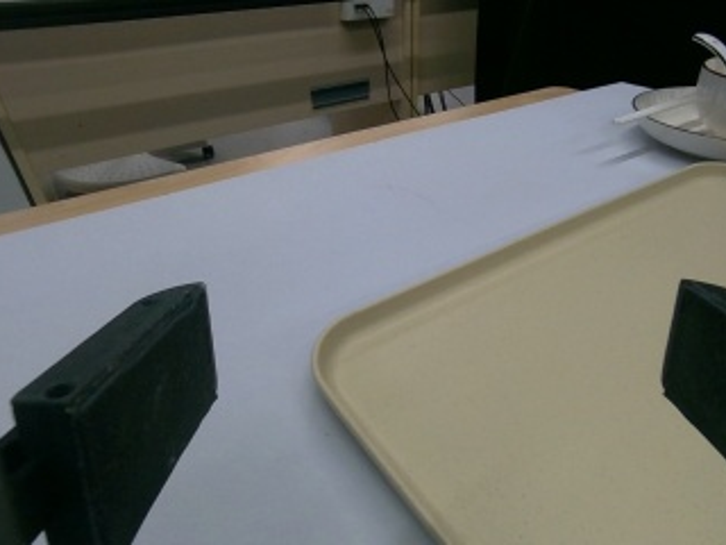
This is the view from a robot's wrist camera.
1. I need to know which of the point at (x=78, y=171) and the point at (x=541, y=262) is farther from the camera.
the point at (x=78, y=171)
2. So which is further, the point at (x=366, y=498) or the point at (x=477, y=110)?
the point at (x=477, y=110)
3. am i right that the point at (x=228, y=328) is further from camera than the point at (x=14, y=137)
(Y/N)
N
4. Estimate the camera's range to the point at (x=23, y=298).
~28.7 cm
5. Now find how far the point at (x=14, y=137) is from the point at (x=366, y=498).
~133.6 cm
